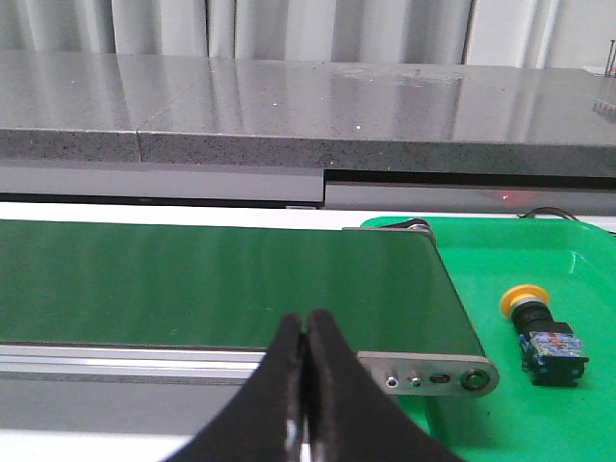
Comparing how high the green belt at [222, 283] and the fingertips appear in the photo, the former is higher.
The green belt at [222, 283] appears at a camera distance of 0.328 m.
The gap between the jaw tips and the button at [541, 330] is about 0.290 m.
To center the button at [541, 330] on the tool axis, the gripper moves 0.167 m right and 0.126 m down.
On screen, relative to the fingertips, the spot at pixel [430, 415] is lower.
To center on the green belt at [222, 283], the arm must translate left.
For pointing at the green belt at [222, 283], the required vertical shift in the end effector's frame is down.
